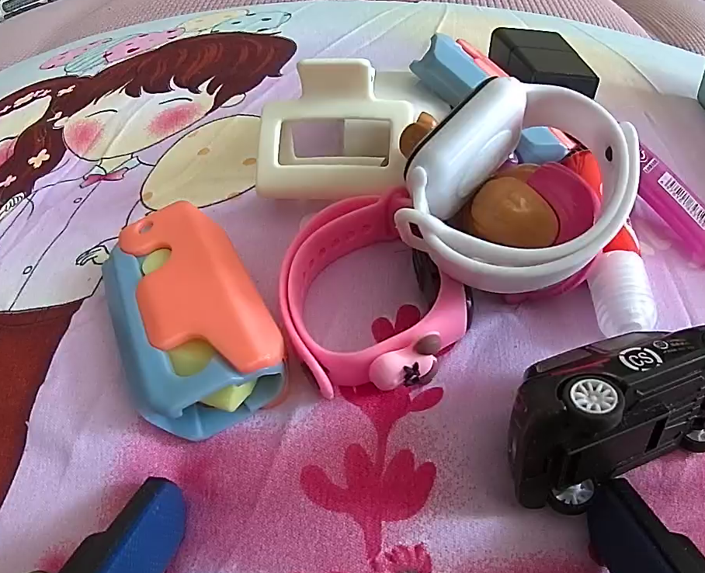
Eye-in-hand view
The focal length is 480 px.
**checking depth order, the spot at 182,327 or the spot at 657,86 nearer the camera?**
The closer one is the spot at 182,327.

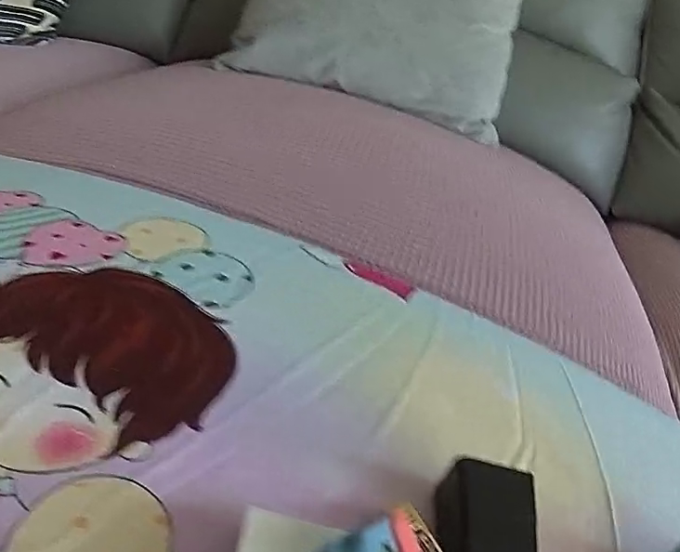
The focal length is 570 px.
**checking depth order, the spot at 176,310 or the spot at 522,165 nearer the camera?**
The closer one is the spot at 176,310.

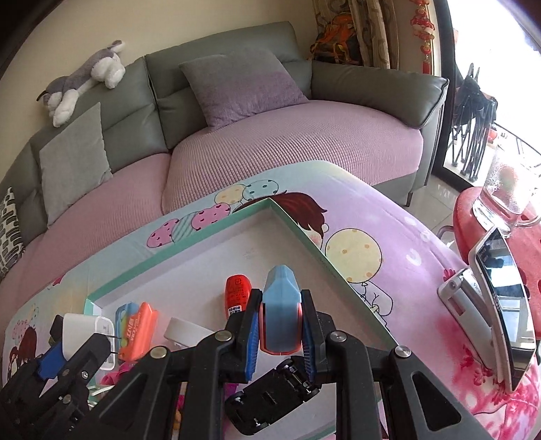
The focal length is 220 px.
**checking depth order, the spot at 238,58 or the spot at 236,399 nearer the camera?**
The closer one is the spot at 236,399.

